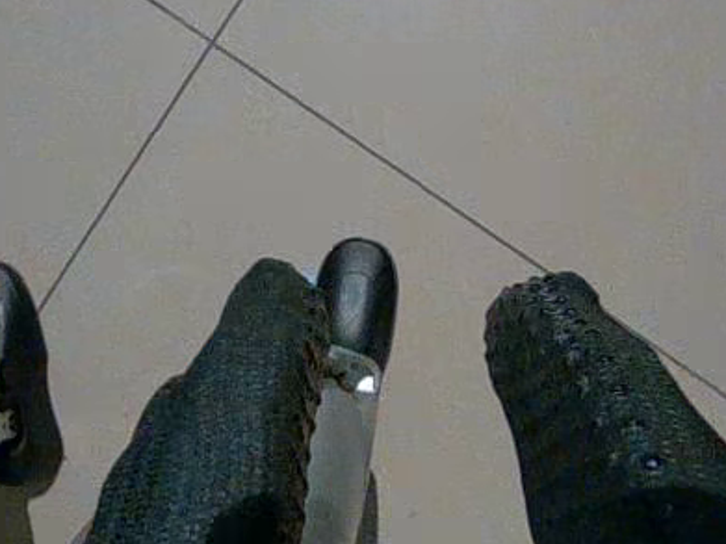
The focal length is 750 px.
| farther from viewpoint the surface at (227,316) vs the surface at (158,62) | the surface at (158,62) |
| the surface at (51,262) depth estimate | 65.7 cm |
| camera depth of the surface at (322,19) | 63.1 cm |
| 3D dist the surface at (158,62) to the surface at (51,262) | 20.1 cm |
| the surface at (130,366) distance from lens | 65.7 cm |
